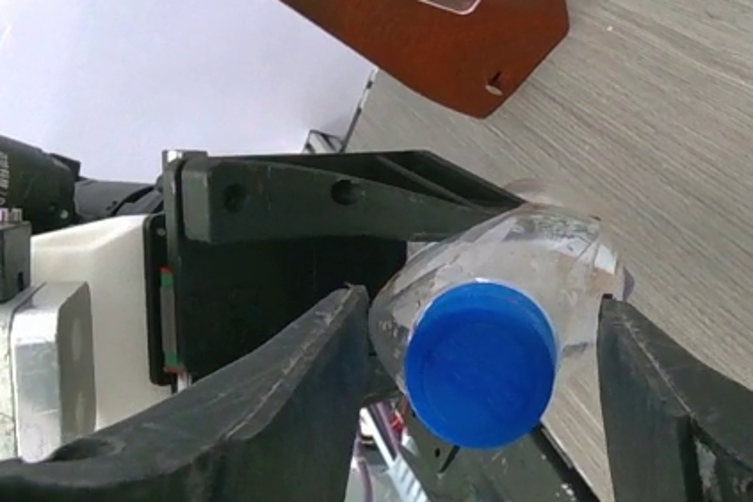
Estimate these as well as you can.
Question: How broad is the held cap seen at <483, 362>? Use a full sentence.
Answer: A grasp on the held cap seen at <483, 362> requires a jaw opening of about 2.9 centimetres.

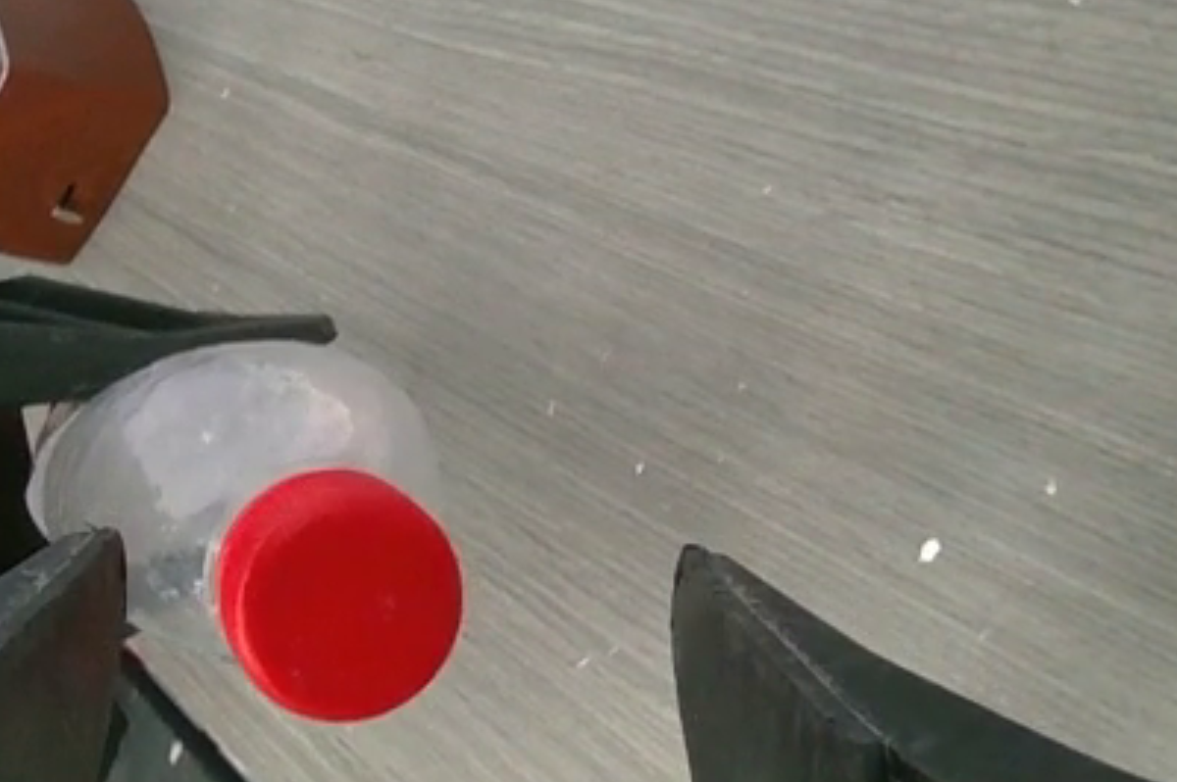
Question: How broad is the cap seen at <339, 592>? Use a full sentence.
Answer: A grasp on the cap seen at <339, 592> requires a jaw opening of about 3.1 centimetres.

